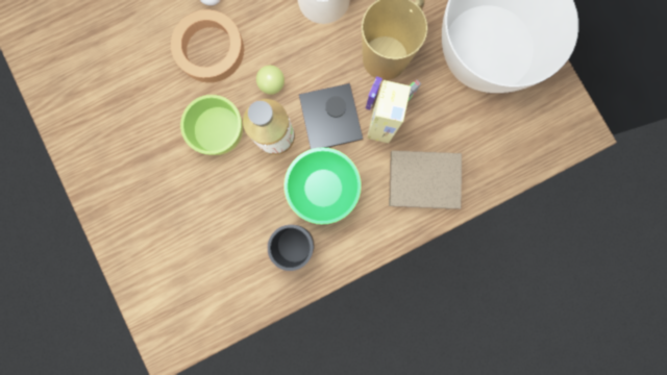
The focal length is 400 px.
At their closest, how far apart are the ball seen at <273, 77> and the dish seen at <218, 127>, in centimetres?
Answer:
5
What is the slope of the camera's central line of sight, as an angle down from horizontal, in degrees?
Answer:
85
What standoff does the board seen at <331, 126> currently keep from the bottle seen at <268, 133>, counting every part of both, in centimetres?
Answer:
2
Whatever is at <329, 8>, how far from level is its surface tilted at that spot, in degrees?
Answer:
88
